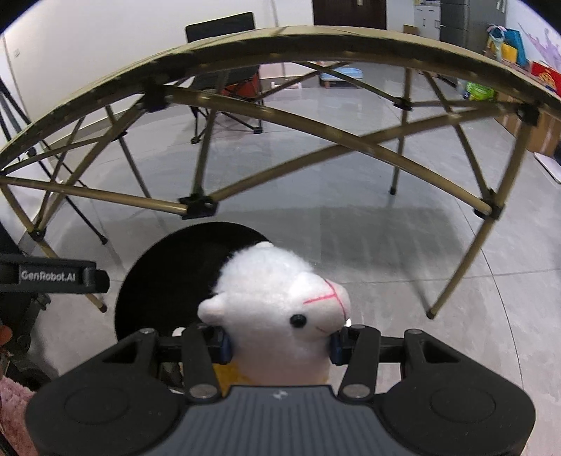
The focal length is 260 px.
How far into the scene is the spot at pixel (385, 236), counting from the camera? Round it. 65 cm
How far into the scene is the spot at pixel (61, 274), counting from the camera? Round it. 11 cm
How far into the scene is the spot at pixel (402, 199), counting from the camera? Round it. 74 cm
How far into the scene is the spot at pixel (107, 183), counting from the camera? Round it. 102 cm
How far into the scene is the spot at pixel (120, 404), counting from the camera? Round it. 4 cm
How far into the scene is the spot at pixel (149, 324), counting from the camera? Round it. 33 cm
